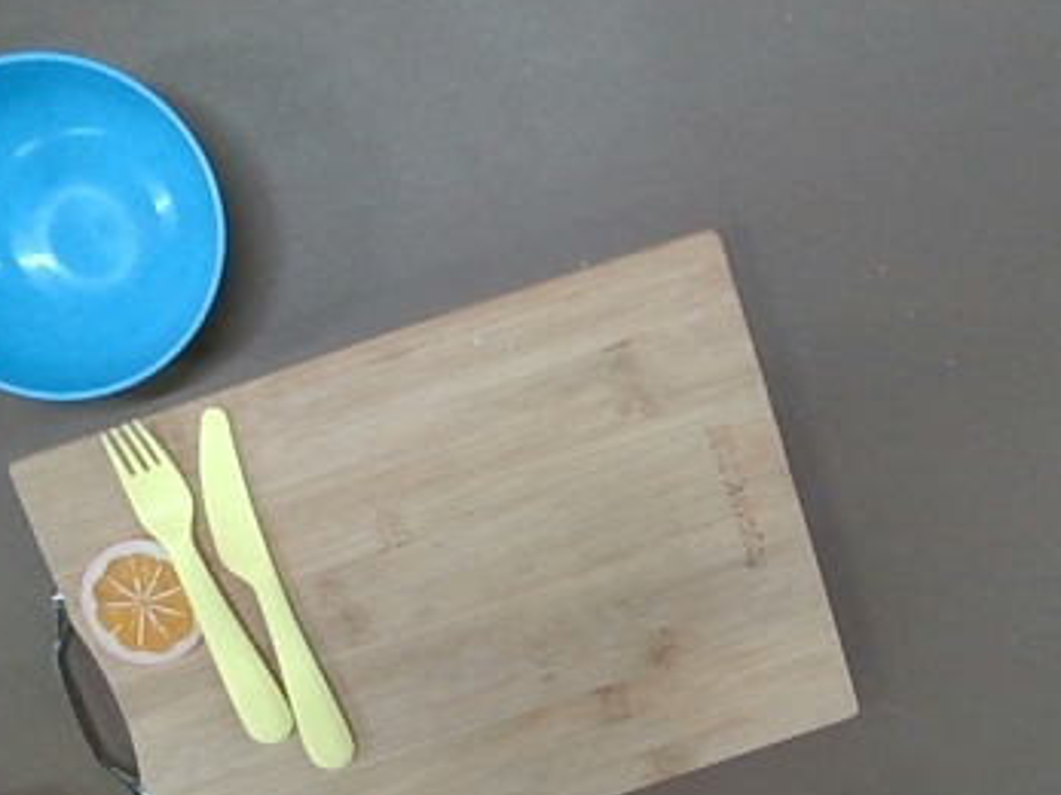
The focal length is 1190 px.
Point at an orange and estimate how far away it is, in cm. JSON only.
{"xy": [136, 600], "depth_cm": 52.7}
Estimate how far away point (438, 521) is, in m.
0.532
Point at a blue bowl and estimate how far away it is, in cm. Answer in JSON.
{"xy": [47, 206], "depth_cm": 49.8}
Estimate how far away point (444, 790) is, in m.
0.555
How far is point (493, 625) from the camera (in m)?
0.542
